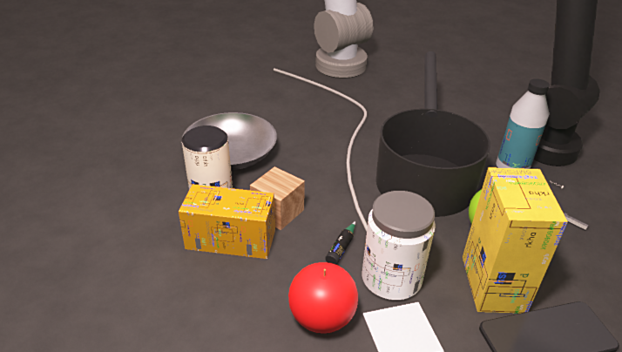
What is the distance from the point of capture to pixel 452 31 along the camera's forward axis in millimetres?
1401

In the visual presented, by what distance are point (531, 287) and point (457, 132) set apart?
0.33m

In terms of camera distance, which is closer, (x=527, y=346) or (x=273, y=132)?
(x=527, y=346)

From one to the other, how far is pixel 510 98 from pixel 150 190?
758 mm

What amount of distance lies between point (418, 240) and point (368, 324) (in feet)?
0.41

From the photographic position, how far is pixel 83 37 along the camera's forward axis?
1318 mm

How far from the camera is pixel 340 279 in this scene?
0.62m

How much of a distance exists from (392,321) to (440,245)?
0.533 ft

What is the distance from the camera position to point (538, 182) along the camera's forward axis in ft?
2.07

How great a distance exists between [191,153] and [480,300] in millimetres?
434

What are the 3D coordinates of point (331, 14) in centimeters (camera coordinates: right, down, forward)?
(4.3, -33.7, 110.6)

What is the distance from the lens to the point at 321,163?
92.3cm

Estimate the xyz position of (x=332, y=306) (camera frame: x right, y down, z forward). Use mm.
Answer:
(24, 148, 599)

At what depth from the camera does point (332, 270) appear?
62.5cm

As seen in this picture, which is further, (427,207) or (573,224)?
(573,224)

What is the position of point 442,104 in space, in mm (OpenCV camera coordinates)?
(273, -147, 1094)

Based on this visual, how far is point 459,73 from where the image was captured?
120.9 centimetres

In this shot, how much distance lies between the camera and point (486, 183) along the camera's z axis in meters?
0.66

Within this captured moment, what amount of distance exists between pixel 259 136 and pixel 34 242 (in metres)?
0.40

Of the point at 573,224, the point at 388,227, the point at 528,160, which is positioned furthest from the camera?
the point at 528,160

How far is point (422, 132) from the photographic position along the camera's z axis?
0.92 meters

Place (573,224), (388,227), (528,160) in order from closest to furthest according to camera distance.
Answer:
(388,227)
(573,224)
(528,160)
